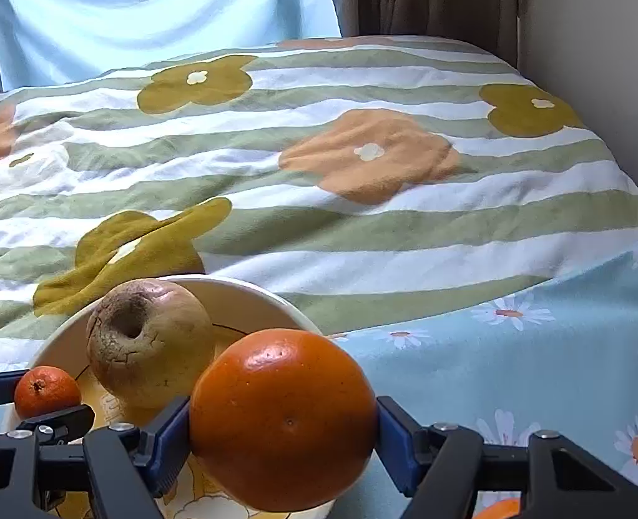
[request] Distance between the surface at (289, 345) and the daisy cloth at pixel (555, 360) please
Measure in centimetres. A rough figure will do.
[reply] Best guess: 22 centimetres.
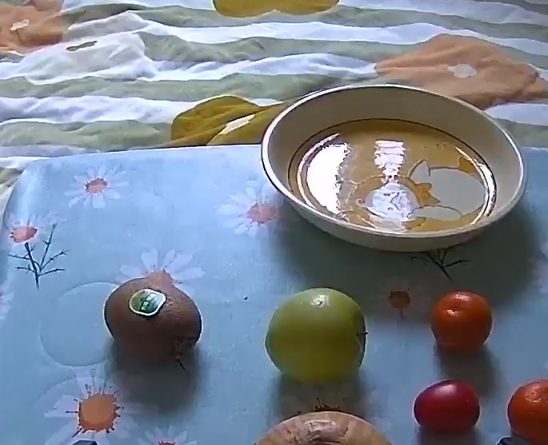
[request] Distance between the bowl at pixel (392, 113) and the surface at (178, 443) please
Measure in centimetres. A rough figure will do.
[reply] Best guess: 34 centimetres.
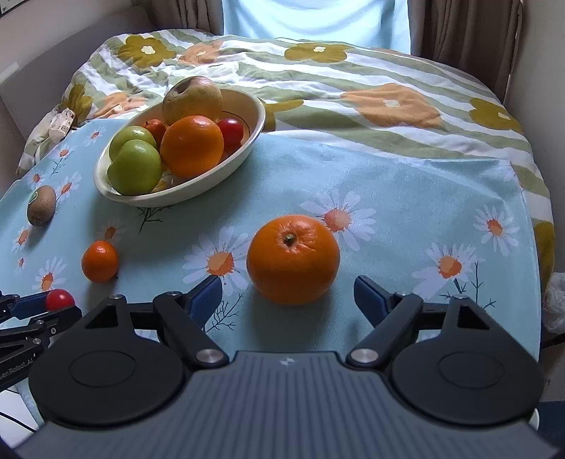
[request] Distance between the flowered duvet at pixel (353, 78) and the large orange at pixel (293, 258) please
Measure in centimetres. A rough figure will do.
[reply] Best guess: 80 centimetres.
